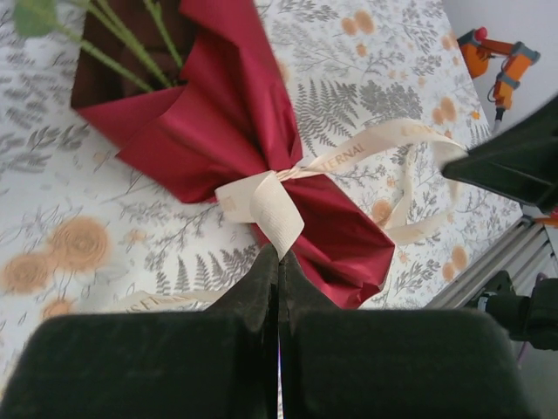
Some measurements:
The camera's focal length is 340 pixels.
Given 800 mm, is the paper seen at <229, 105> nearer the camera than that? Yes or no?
Yes
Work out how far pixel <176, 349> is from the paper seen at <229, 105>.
316 mm
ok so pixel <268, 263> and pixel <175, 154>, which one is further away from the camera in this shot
Pixel <175, 154>
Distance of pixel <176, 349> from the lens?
31 mm
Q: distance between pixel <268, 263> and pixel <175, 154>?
171 mm
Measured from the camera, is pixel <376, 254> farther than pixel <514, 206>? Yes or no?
No
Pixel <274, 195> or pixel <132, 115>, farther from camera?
Pixel <132, 115>
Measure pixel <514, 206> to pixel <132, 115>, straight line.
721 mm
